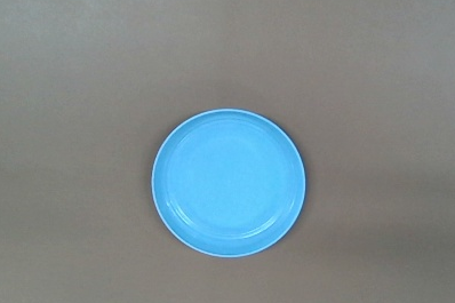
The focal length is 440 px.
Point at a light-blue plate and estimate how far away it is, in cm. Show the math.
Location: (228, 169)
Endpoints: (152, 182), (304, 182)
Size in pixels = 304 - 152 = 152 px
Real size ≈ 19.8 cm
Depth = focal length × real size / size in pixels = 440 × 19.8 / 152 = 57.3 cm
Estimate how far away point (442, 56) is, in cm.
55.7
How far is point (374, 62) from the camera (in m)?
0.560
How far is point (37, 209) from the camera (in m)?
0.610
